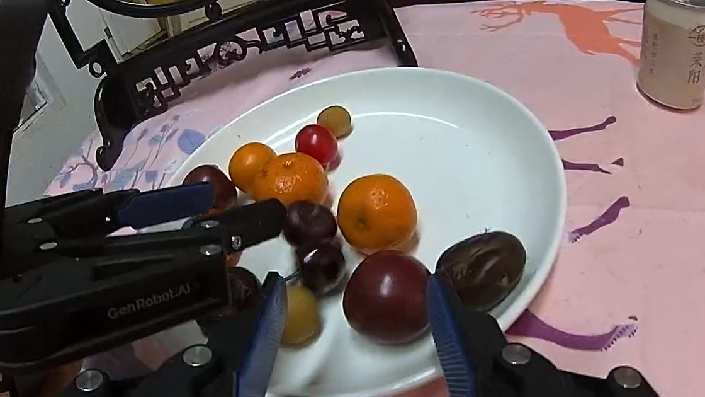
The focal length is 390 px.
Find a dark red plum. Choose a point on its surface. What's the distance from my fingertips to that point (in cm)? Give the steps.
Where the fingertips would meet: at (362, 291), depth ≈ 12.9 cm
Dark red plum: at (388, 297), depth ≈ 14.7 cm
Forward = object depth - fingertip depth = 14.7 - 12.9 = 1.8 cm
Right of the fingertips ≈ 1.0 cm
Down from the fingertips ≈ 0.8 cm
Total distance = √(forward² + right² + down²) = √(1.8² + 1.0² + 0.8²) = 2.2 cm
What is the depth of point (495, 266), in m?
0.147
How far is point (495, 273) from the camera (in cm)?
14.6
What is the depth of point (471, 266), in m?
0.154
